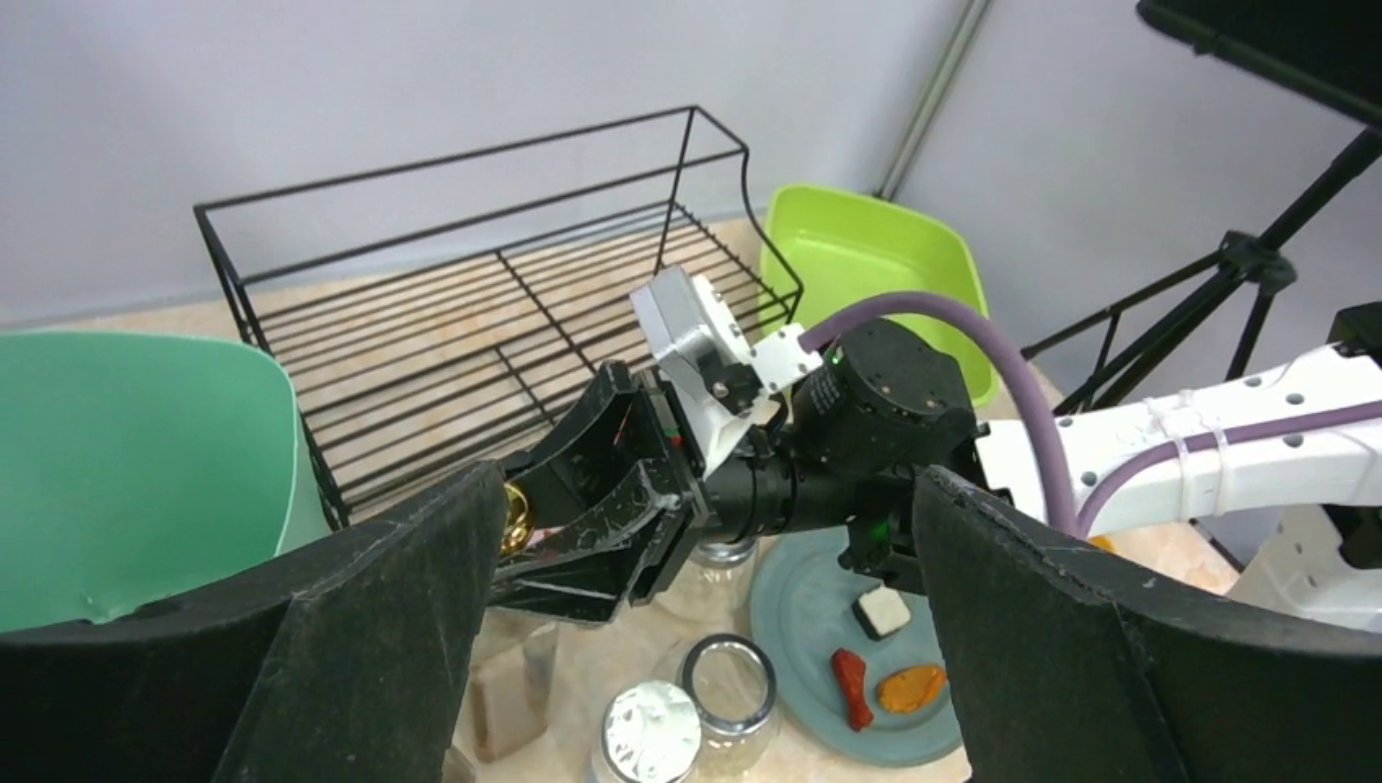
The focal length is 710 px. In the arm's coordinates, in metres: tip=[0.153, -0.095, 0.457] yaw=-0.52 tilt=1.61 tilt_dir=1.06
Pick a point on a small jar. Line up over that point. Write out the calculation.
Small jar: pixel (646, 749)
Going straight down, the gripper lands: below the image
Error right in the image ≈ 0.031 m
Error up in the image ≈ 0.030 m
Image right, in the arm's axes = (cos(yaw), sin(yaw)) = (cos(-0.52), sin(-0.52)) = (0.868, -0.497)
Image up, in the arm's axes = (-sin(yaw), cos(yaw)) = (0.497, 0.868)
Move = error right × image right + error up × image up = 0.031 × (0.868, -0.497) + 0.030 × (0.497, 0.868) = (0.042, 0.011) m
Goal = tip + move = (0.153, -0.095) + (0.042, 0.011) = (0.195, -0.084) m
Distance to move = √(0.042² + 0.011²) = 0.043 m
Lined up to begin with (within 0.02 m)? 0.043 ≥ 0.02, so no
